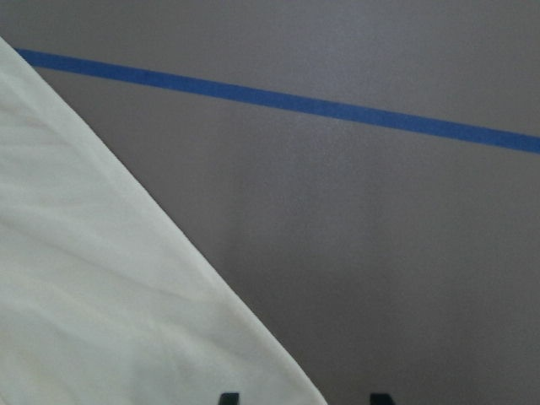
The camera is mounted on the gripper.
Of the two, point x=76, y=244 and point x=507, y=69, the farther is point x=507, y=69.
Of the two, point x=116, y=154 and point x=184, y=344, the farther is point x=116, y=154.
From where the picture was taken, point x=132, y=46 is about 0.229 m away.
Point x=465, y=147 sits 0.204 m from the camera.
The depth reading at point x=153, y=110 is 0.214 m.
